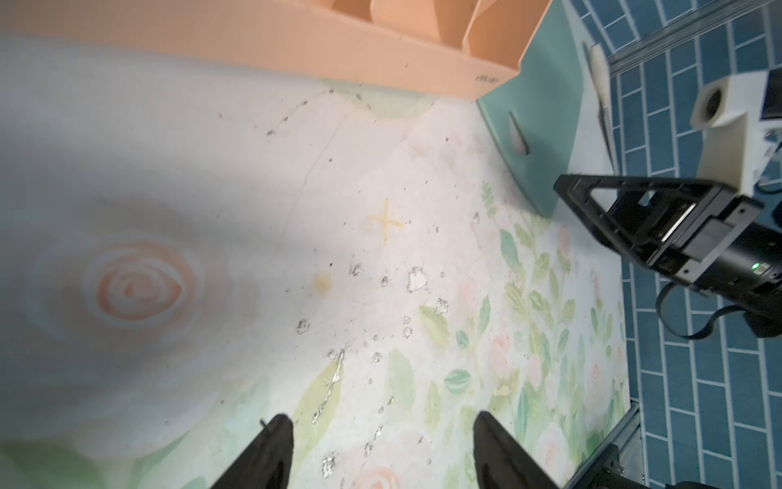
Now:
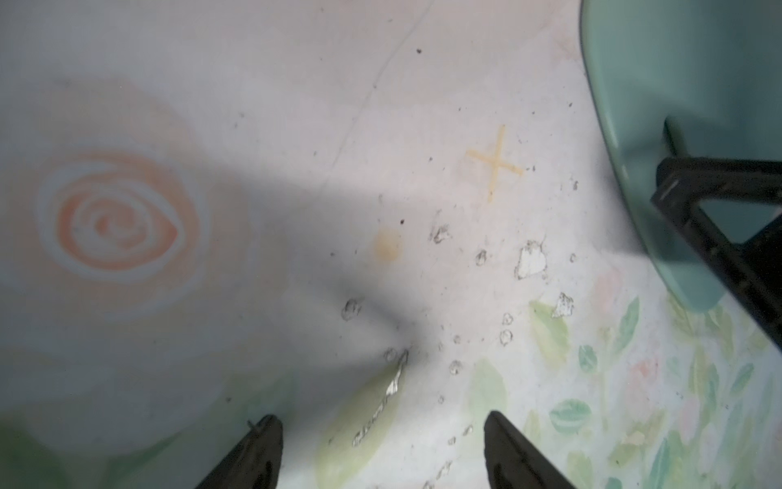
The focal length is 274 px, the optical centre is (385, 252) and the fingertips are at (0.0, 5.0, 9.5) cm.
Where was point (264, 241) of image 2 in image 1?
[241, 288]
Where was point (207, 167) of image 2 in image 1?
[200, 244]
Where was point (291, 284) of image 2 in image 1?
[261, 314]
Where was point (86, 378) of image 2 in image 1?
[117, 400]
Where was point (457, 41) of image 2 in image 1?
[353, 152]
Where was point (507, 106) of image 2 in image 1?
[388, 187]
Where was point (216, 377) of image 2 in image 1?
[212, 387]
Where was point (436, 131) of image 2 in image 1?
[346, 206]
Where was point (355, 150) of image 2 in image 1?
[296, 223]
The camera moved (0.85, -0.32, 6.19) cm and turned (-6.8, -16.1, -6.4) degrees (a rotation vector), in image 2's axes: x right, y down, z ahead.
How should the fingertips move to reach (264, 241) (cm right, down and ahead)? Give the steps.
In image 1: (241, 288)
Lens distortion: small
With the camera's turn undone = (241, 288) rotated by (6.8, 16.1, 6.4) degrees = (328, 243)
Disparity in x = 328 - 264 = 64 px
Pixels from centre = 328 - 385 = -57 px
Depth = (focal length · move right - pixels from centre · move ahead) / disparity = (274 · 0.85 - (-57) · 6.19) / 64 = (232.9 - (-352.83)) / 64 = 585.73 / 64 = 9.2 cm
Right of the camera = (x - centre x) · depth / focal length = (264 - 385) · 9.2 / 274 = -4.1 cm
Down from the camera = (y - centre y) · depth / focal length = (241 - 252) · 9.2 / 274 = -0.4 cm
From the fingertips = (right, down, depth) - fingertips = (-4.1, -0.4, 9.2) - (0.0, 5.0, 9.5) = (-4.1, -5.4, -0.3) cm
Between the fingers? no
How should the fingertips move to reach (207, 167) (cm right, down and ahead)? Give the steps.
In image 1: (200, 244)
Lens distortion: small
With the camera's turn undone = (200, 244) rotated by (6.8, 16.1, 6.4) degrees = (298, 200)
Disparity in x = 298 - 207 = 91 px
Pixels from centre = 298 - 385 = -87 px
Depth = (focal length · move right - pixels from centre · move ahead) / disparity = (274 · 0.85 - (-87) · 6.19) / 91 = (232.9 - (-538.53)) / 91 = 771.43 / 91 = 8.5 cm
Right of the camera = (x - centre x) · depth / focal length = (207 - 385) · 8.5 / 274 = -5.5 cm
Down from the camera = (y - centre y) · depth / focal length = (167 - 252) · 8.5 / 274 = -2.6 cm
From the fingertips = (right, down, depth) - fingertips = (-5.5, -2.6, 8.5) - (0.0, 5.0, 9.5) = (-5.5, -7.6, -1.0) cm
Between the fingers? no
